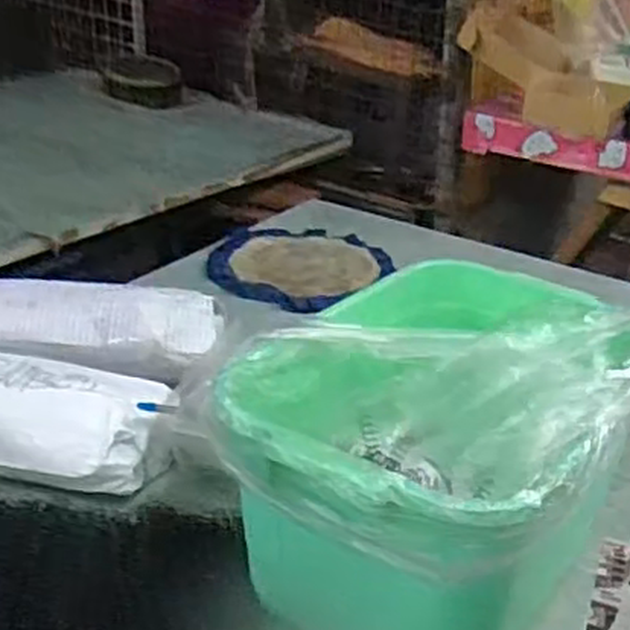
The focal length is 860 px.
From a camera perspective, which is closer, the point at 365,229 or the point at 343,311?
the point at 343,311

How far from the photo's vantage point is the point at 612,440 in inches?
21.04

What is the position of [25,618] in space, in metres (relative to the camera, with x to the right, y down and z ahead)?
(-0.188, 0.199, 0.569)

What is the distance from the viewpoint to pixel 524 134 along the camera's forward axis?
2307 millimetres

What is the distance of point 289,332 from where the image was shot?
25.20 inches

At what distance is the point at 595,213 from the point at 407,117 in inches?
32.10

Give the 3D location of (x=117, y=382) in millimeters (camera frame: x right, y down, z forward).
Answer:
(-172, 64, 801)

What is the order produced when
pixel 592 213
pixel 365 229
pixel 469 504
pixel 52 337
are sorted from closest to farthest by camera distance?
pixel 469 504 → pixel 52 337 → pixel 365 229 → pixel 592 213

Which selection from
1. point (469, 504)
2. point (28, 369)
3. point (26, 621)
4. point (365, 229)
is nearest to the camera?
point (469, 504)

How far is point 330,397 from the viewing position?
735mm

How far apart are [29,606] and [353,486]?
0.810 ft

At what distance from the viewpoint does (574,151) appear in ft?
7.308

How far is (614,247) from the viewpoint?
2.296 meters

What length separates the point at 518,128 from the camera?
232.1 cm

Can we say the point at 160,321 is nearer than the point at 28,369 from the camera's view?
No

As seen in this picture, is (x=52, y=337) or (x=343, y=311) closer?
(x=343, y=311)

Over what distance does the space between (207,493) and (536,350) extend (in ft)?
1.097

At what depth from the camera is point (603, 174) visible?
2223 millimetres

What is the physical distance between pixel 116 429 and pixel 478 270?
33.7cm

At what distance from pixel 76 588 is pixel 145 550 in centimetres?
6.1

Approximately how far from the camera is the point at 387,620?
58.0 centimetres

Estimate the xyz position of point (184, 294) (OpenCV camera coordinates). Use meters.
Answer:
(-0.132, -0.017, 0.950)

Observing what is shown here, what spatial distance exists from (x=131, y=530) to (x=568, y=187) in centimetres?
188.5
